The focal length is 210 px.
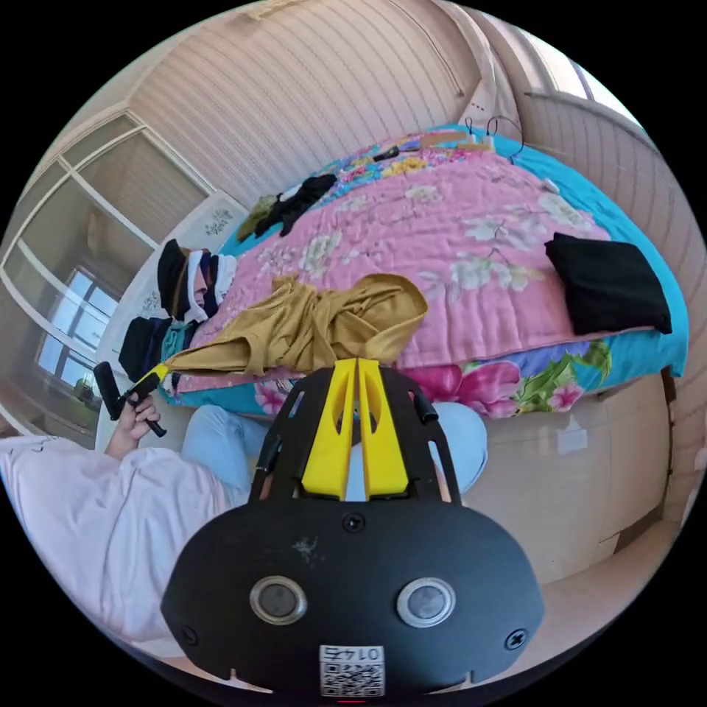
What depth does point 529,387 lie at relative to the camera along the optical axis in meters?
0.258

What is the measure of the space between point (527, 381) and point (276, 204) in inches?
68.86

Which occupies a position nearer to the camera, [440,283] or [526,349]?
[526,349]

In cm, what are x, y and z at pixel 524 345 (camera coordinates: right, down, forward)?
(25.0, -2.3, 23.9)

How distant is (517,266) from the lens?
276 millimetres

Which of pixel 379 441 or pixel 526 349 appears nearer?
pixel 379 441

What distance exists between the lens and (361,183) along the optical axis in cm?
76.1

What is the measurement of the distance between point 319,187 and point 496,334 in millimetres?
1169

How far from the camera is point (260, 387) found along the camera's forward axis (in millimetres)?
494

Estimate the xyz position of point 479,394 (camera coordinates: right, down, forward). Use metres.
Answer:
(0.198, 0.052, 0.287)

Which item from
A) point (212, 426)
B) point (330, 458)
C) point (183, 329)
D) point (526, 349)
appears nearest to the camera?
point (330, 458)

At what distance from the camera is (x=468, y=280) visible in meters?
0.319

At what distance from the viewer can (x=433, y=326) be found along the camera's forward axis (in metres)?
0.318

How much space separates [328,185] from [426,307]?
3.617 ft

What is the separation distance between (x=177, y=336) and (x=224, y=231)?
4.586ft

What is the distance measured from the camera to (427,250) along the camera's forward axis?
38.8cm

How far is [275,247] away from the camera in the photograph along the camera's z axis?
2.672 feet

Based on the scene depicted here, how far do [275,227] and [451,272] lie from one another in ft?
3.643

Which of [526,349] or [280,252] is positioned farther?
[280,252]

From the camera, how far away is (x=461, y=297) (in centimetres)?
31.3

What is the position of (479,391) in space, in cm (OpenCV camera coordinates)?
(19.6, 4.7, 28.5)

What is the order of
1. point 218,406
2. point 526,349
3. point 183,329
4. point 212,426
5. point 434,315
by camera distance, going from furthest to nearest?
1. point 183,329
2. point 218,406
3. point 212,426
4. point 434,315
5. point 526,349

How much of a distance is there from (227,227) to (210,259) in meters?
1.186
